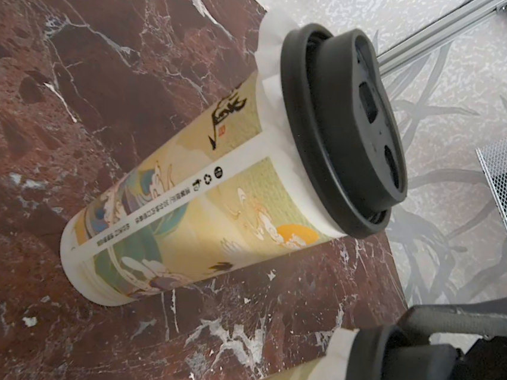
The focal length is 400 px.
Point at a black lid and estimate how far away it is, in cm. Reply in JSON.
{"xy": [338, 109], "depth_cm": 14.3}
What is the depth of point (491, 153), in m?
0.653
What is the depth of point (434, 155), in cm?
81.3
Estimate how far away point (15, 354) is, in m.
0.191
